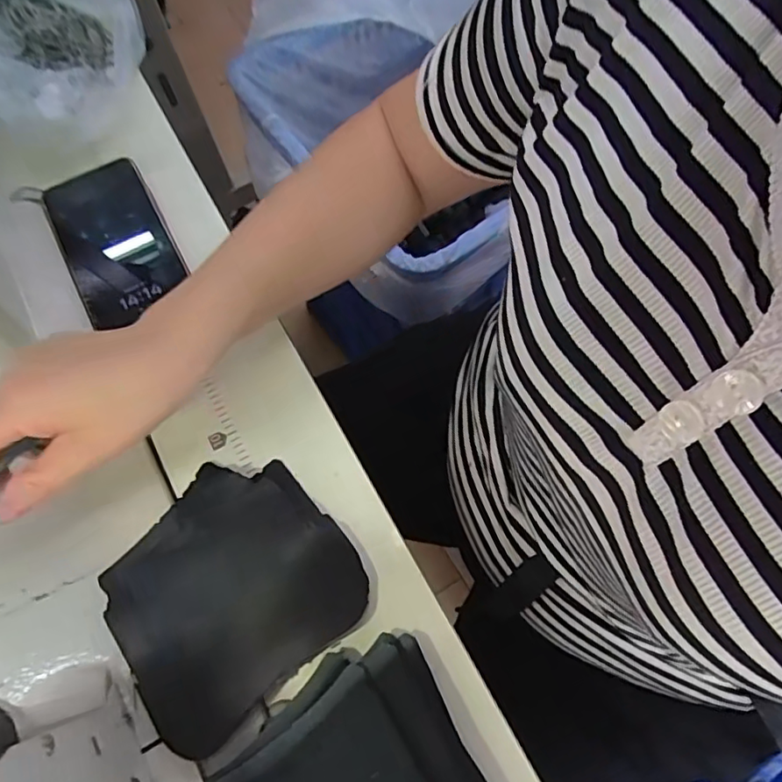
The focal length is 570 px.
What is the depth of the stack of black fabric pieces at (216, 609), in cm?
33.3
